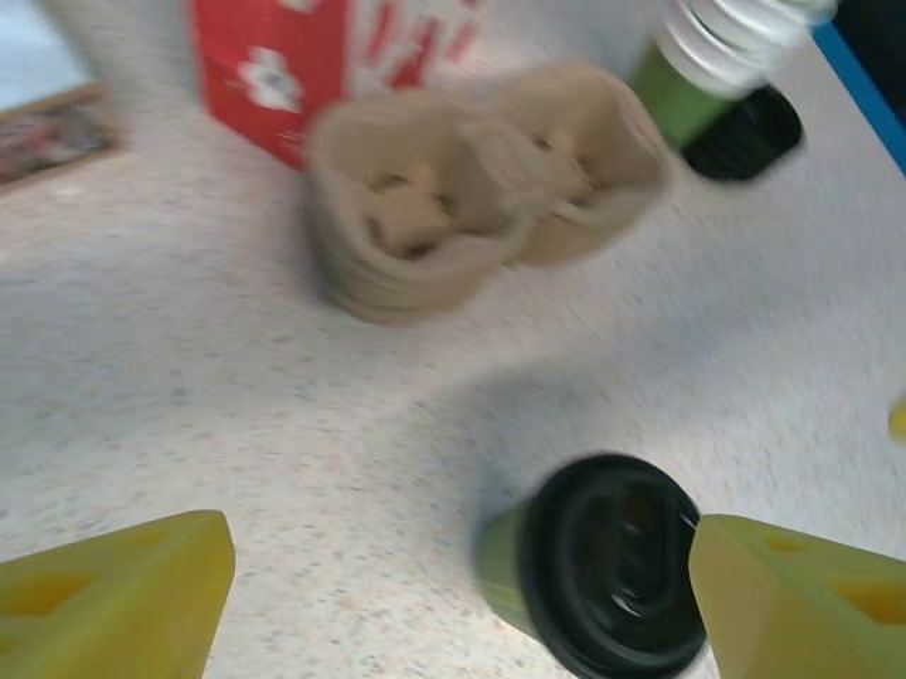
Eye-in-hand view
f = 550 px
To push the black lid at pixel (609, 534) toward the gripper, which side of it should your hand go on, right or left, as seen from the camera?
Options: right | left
right
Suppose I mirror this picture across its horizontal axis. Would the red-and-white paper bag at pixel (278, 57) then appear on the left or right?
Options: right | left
left
